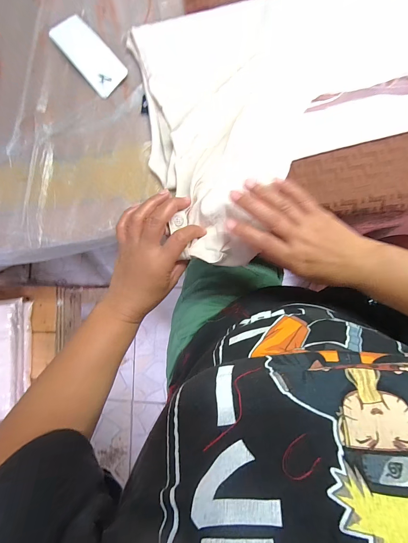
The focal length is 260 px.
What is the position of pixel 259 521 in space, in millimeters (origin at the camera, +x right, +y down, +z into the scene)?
(27, 120, 127)

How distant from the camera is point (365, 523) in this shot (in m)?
0.122

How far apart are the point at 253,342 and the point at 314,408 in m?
0.107

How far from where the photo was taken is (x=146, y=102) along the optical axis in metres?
0.333

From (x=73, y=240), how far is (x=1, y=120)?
0.191 m

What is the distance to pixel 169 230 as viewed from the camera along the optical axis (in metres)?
0.288

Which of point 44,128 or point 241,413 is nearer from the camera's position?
point 241,413

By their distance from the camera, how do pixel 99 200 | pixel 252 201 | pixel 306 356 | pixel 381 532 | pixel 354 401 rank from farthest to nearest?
pixel 99 200 → pixel 252 201 → pixel 306 356 → pixel 354 401 → pixel 381 532

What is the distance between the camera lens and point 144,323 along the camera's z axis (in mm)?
991

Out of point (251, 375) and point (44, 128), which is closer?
point (251, 375)

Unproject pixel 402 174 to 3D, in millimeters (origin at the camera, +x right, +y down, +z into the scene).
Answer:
(221, -109, 294)

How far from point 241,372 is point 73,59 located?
428 mm

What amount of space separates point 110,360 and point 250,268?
0.268 metres

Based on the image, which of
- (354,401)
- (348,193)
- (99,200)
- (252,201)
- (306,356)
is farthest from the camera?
(99,200)

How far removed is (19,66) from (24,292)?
40.0 centimetres

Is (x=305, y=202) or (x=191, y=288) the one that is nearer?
(x=305, y=202)

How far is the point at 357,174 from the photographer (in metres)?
0.301

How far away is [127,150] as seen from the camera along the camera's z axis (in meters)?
0.334

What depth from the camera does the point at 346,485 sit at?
5.26 inches

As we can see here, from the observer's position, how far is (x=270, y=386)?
17.4 cm

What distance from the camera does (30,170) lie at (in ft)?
1.116

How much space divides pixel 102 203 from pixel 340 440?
0.329 m

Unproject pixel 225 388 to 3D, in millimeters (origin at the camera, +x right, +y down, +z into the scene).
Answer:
(14, 79, 178)
